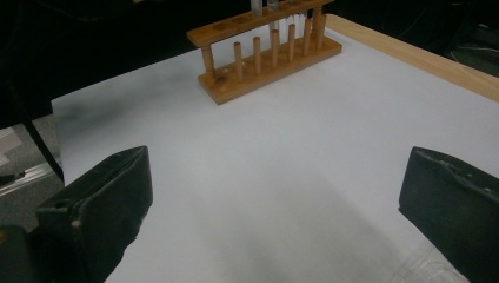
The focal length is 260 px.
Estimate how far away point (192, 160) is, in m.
0.298
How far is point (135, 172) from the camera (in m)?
0.077
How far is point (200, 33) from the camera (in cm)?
33.7
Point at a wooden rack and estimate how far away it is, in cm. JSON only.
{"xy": [227, 81], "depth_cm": 37.6}
